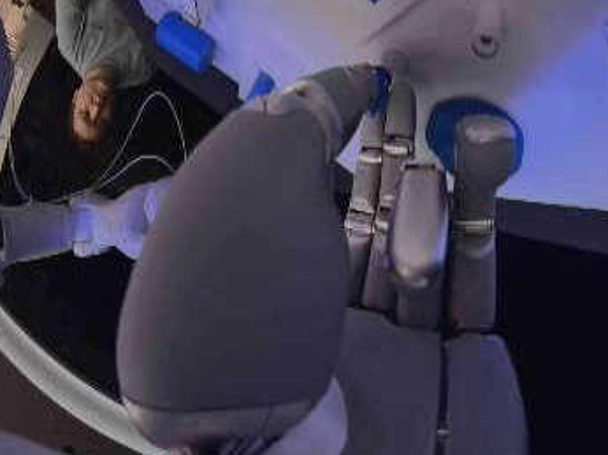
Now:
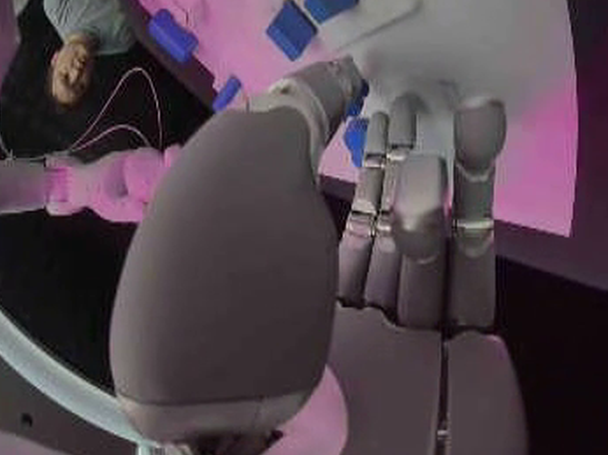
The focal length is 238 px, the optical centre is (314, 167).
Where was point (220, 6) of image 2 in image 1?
out of view
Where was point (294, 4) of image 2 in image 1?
out of view
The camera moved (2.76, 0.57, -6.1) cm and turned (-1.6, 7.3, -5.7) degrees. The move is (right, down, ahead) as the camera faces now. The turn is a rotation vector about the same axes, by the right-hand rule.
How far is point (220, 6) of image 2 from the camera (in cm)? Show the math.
In image 1: out of view, so can't triangulate
Depth by eye: about 17.3 cm
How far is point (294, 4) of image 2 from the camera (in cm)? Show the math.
In image 1: out of view, so can't triangulate
Depth by eye: about 11.5 cm
